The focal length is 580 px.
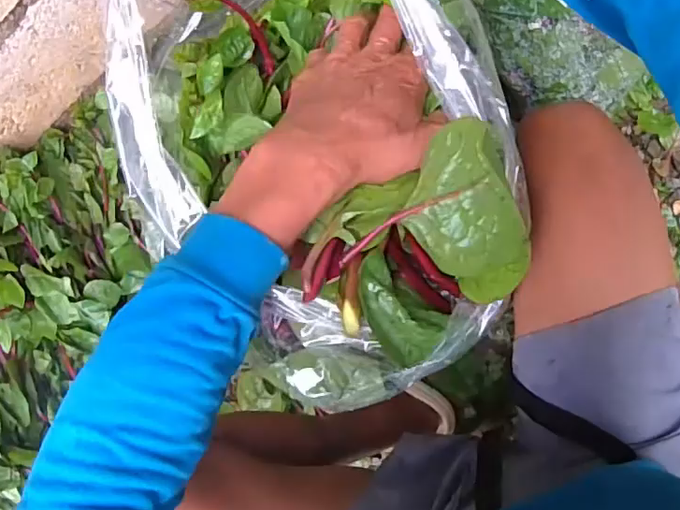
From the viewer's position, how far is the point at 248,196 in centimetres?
29.2

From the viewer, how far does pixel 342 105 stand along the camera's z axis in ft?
1.005

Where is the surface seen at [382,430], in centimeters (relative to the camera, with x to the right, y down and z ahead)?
(5.3, 22.7, 71.8)

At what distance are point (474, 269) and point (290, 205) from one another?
10.2 centimetres

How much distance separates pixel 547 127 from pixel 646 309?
185 mm

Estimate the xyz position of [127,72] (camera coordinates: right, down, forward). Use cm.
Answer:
(-13.6, -11.3, 33.1)

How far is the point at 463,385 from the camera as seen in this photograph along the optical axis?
77.0 centimetres

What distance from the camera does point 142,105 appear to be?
1.089ft

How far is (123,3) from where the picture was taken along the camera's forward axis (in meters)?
0.312

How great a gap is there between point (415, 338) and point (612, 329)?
24.1 cm

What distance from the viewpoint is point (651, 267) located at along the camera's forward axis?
44.2cm

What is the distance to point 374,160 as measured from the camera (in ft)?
1.010

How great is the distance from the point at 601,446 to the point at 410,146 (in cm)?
31.9

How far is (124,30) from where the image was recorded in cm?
32.2

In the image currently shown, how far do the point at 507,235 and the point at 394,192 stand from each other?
77 millimetres

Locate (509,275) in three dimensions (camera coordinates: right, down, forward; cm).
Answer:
(8.4, 1.0, 27.7)

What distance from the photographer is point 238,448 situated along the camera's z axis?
526 mm
